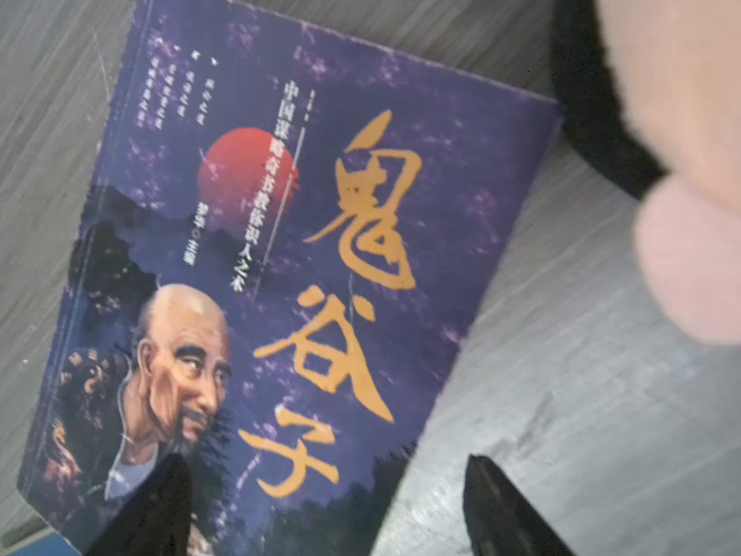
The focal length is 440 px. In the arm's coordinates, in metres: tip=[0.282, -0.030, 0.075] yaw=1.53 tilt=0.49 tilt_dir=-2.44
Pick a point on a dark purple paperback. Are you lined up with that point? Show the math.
Dark purple paperback: at (312, 179)
Going straight down, the gripper lands at: (383, 390)
Error right in the image: about -0.024 m
Error up in the image: about 0.059 m
Image right, in the arm's axes = (cos(yaw), sin(yaw)) = (cos(1.53), sin(1.53)) = (0.041, 0.999)
Image up, in the arm's axes = (-sin(yaw), cos(yaw)) = (-0.999, 0.041)
Move = error right * image right + error up * image up = -0.024 * (0.041, 0.999) + 0.059 * (-0.999, 0.041) = (-0.060, -0.022) m
Goal = tip + move = (0.282, -0.030) + (-0.060, -0.022) = (0.222, -0.052) m
Distance to move = sqrt((-0.060)^2 + (-0.022)^2) = 0.064 m
Lined up (within 0.02 m)? 0.064 >= 0.02, so no
